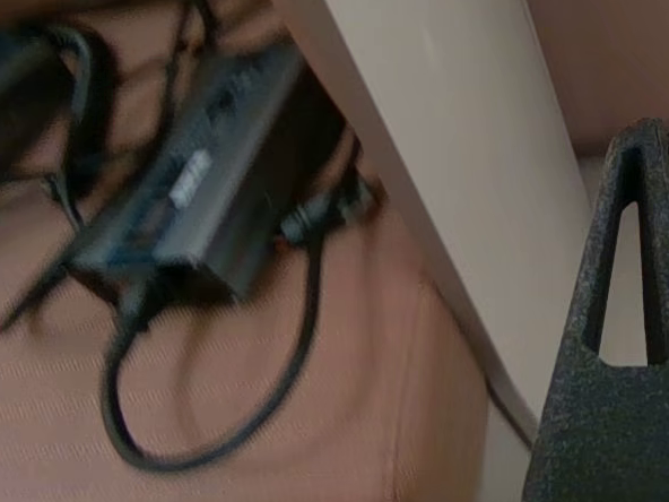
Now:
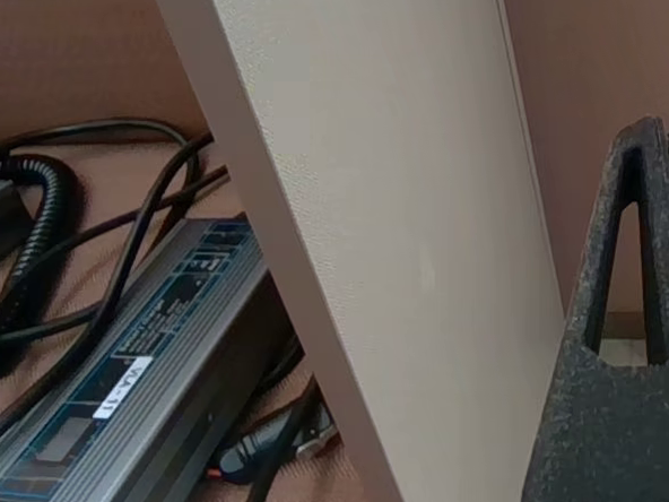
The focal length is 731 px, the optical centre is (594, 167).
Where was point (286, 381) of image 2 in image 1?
[325, 167]
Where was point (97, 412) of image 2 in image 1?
[173, 193]
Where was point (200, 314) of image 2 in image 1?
[242, 119]
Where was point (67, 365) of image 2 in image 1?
[139, 167]
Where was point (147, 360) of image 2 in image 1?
[204, 153]
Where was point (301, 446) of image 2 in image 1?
[346, 209]
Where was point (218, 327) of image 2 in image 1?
[260, 122]
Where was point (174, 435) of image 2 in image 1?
[241, 207]
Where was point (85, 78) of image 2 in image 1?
out of view
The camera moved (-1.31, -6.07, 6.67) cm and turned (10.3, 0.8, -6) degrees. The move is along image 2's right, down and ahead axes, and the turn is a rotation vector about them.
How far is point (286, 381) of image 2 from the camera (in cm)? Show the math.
In image 1: (325, 167)
Lens distortion: small
Corrected for the turn = (325, 167) rotated by (-10.3, -0.8, 6) degrees = (304, 270)
Disparity in y = 270 - 381 = -111 px
Pixels from centre = 270 - 167 = 103 px
Depth = (focal length * move down - pixels from centre * move ahead) / disparity = (731 * (-6.07) - 103 * 6.67) / (-111) = (-4437.17 - 687.01) / (-111) = -5124.18 / (-111) = 46.2 cm
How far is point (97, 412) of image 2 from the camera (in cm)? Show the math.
In image 1: (173, 193)
Lens distortion: too large to triangulate
Depth ~ 39.2 cm
